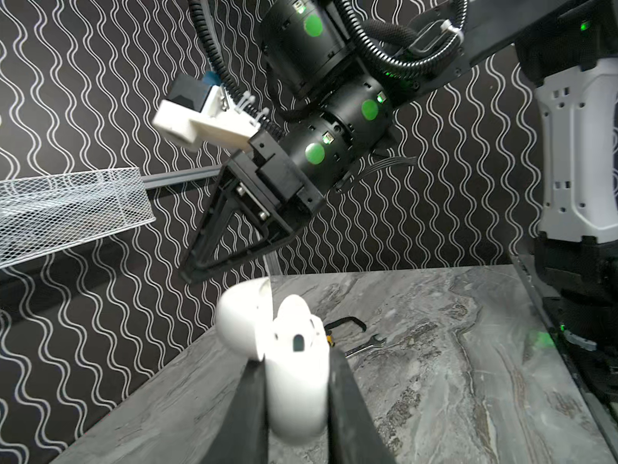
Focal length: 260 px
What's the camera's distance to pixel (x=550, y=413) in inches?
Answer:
12.3 inches
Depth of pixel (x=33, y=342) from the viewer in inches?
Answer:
17.8 inches
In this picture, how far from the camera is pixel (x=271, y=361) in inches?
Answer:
3.1 inches
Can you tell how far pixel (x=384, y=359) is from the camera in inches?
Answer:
17.7 inches
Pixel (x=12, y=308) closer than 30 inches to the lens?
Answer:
Yes
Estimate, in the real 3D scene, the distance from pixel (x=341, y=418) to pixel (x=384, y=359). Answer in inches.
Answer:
16.9 inches
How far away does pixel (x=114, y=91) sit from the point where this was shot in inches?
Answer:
23.8 inches
